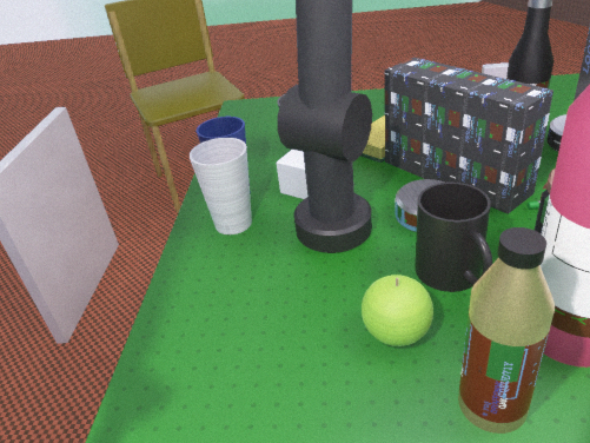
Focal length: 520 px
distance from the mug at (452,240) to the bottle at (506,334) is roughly 0.176 metres
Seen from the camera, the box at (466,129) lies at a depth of 0.664 metres.
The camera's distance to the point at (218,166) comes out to 0.631 metres.
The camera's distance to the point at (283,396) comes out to 0.490 metres.
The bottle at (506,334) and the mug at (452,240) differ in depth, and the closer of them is the bottle.
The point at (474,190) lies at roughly 0.565 metres from the camera.
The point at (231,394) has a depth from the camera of 0.499 metres.
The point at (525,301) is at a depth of 0.358 metres.
